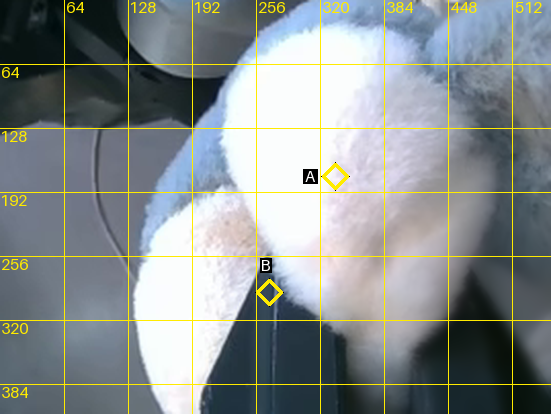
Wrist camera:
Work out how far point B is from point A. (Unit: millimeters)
Roughly 18 mm.
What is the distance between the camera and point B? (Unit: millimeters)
Roughly 101 mm.
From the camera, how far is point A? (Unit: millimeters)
Roughly 93 mm.
